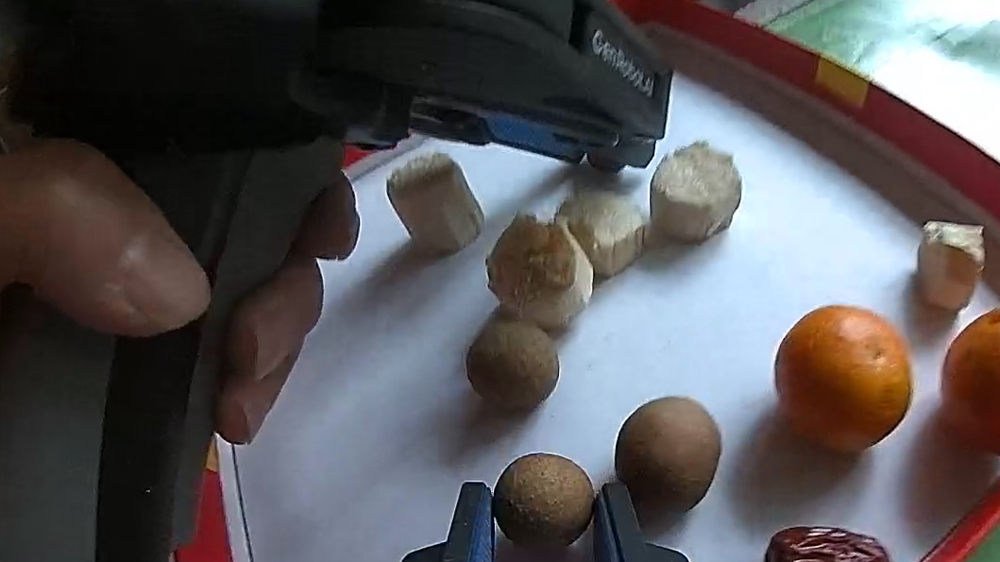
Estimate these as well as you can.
Estimate the brown fruit located at (540, 504)'s real width, not how big it looks in the image. Answer in cm. Number only. 2.1
Report the depth value at the brown fruit located at (540, 504). Answer in cm. Number only. 11.3
Tell me how far into the scene the orange located at (845, 364) sits, measured from the camera. Answer in cm. Number only. 10.8
